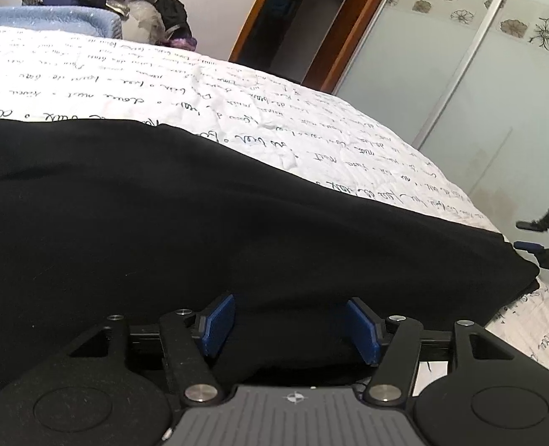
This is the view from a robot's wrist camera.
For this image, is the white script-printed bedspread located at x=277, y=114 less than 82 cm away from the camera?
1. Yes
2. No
1.
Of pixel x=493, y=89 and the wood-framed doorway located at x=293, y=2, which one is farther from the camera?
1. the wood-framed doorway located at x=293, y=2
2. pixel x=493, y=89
1.
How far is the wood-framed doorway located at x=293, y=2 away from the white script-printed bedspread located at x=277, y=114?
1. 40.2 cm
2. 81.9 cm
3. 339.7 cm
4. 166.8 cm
3.
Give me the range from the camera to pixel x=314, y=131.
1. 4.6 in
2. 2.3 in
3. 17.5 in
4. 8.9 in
3.
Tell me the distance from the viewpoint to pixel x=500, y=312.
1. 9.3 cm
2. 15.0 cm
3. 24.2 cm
3.
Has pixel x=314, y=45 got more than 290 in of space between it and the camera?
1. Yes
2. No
2.
